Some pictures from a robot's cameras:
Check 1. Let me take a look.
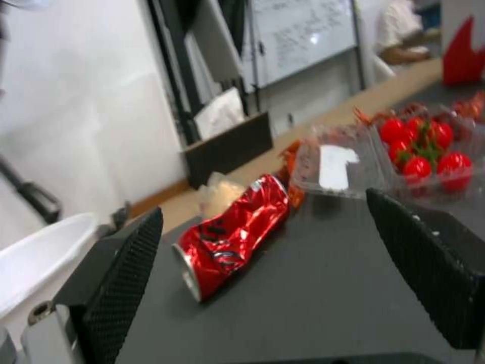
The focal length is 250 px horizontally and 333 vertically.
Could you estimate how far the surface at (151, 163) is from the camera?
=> ~0.60 m.
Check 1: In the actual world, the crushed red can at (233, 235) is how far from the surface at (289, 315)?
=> ~0.09 m.
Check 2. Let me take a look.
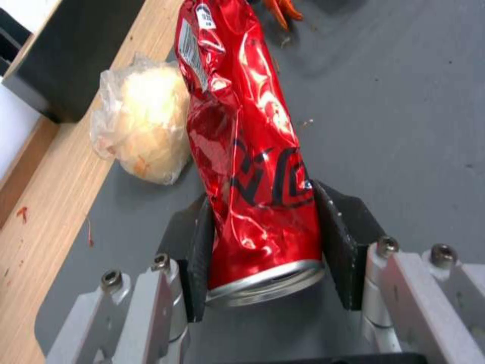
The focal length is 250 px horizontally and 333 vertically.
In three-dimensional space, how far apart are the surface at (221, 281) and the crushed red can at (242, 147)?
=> ~0.04 m.
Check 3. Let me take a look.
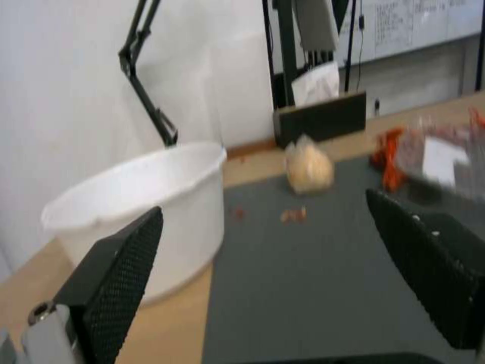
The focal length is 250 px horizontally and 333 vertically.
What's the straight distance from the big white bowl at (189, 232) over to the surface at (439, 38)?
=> ~3.03 m.
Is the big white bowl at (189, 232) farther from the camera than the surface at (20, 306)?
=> No.
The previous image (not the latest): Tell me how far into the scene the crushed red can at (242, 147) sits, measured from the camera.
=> ~0.10 m.
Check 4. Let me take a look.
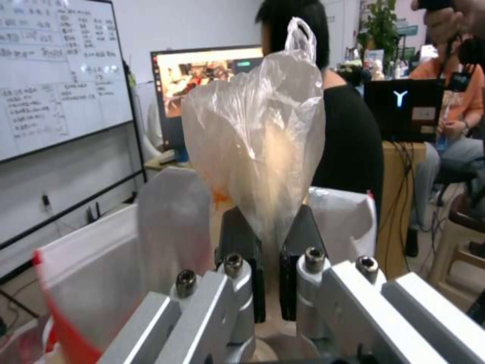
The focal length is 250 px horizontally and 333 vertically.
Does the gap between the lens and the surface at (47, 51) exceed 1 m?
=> Yes.
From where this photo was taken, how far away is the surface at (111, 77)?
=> ~2.33 m.
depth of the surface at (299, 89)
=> ~0.12 m.
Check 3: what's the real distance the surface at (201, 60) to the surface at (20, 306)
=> ~0.53 m.
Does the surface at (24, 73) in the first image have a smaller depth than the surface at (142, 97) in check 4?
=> Yes.
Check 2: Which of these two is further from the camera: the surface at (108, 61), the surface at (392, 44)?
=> The surface at (108, 61).
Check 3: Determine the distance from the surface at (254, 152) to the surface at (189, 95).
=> ~0.21 m.
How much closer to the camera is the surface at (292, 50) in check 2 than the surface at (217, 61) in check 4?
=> 1.05 m.
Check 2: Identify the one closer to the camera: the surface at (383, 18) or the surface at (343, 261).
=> The surface at (343, 261).
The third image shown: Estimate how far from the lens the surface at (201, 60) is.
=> ~0.66 m.
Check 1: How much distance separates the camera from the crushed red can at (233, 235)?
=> ~0.26 m.
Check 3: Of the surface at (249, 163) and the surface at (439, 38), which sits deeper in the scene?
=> The surface at (439, 38).
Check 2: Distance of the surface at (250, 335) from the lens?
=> ~0.13 m.
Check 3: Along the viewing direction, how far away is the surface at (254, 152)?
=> ~0.67 m.
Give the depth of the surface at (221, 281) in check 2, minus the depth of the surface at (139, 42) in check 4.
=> -2.55 m.
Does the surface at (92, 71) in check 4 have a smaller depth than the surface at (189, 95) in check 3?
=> No.
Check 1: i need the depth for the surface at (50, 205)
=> ~0.45 m.
